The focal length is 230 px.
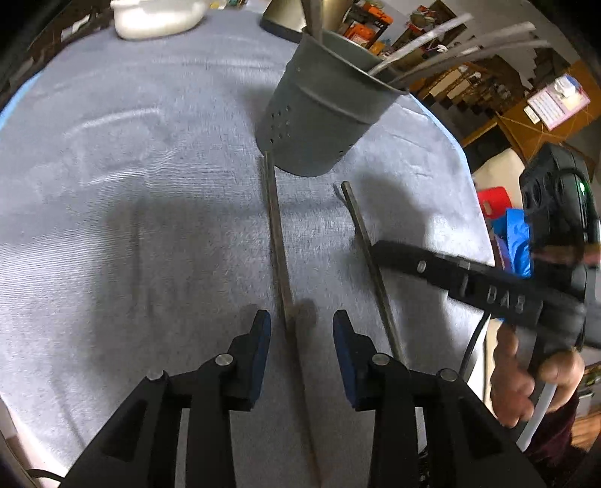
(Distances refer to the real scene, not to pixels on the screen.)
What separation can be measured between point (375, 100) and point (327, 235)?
0.334 ft

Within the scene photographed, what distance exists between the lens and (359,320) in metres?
0.161

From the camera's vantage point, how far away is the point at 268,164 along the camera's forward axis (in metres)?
0.168

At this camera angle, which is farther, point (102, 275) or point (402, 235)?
point (402, 235)

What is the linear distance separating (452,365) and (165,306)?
10.95 inches

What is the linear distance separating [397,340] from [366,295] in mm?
50

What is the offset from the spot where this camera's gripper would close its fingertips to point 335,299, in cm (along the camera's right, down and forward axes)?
(2.5, -0.6, 2.7)

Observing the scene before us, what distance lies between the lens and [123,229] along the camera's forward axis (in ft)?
0.357

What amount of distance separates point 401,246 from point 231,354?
130mm

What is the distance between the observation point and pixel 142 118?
0.433 ft

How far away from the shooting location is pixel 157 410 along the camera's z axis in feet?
0.160

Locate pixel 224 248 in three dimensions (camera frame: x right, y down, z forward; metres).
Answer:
(-0.046, -0.006, 0.134)

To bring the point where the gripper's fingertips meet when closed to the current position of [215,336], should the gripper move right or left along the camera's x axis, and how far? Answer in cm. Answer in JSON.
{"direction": "left", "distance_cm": 4.7}

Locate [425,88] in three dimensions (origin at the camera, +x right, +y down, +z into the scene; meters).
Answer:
(1.658, -2.247, 2.093)

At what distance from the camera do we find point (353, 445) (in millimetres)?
127

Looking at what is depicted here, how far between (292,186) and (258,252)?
6.1cm

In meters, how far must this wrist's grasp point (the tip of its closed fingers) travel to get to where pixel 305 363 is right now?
0.032

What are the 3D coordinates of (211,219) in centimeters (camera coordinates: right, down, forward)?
(-5.6, -2.4, 13.6)

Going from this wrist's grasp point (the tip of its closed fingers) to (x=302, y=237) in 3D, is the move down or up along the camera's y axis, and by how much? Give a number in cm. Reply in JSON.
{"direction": "up", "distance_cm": 4.9}

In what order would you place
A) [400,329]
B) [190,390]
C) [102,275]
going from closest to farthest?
[190,390] → [102,275] → [400,329]

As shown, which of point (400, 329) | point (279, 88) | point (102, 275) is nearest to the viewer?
point (102, 275)

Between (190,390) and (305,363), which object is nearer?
(190,390)

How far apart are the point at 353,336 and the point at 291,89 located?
143 millimetres

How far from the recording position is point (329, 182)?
190mm

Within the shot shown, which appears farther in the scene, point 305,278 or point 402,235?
point 402,235

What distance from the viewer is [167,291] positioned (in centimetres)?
11.3

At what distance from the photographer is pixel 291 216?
16.2 centimetres
